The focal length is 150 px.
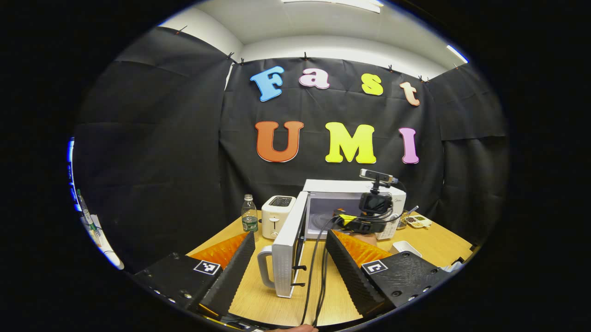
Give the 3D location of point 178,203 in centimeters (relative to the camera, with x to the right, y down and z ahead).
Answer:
(-67.0, 23.3, 64.6)

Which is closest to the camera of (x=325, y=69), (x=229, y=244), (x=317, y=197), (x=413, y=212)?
(x=229, y=244)

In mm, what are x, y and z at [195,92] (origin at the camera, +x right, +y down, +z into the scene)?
(-614, -541, 664)

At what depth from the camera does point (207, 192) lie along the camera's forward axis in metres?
0.832

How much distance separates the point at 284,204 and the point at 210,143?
65.7cm

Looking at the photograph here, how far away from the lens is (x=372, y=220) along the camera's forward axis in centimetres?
31.9

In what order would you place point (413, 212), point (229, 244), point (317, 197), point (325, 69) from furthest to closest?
1. point (325, 69)
2. point (413, 212)
3. point (317, 197)
4. point (229, 244)

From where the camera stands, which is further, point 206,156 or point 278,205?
point 206,156

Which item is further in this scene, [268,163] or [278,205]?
[268,163]

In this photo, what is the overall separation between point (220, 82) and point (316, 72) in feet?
2.284

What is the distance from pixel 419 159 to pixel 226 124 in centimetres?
141.9

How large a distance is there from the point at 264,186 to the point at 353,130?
70.4cm

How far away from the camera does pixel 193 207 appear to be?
2.413 feet

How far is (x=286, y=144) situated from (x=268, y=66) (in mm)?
728

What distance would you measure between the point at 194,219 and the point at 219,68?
4.017 ft

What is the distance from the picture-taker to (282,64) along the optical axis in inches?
33.49

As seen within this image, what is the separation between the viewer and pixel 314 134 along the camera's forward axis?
0.883m

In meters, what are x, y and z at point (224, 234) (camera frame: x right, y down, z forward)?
(-0.290, 0.319, 0.515)

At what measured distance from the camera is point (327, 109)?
34.02 inches

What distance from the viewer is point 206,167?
82.0cm

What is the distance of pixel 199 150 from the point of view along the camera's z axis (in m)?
0.770

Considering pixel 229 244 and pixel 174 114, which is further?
pixel 174 114

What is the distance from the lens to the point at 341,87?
2.749 feet
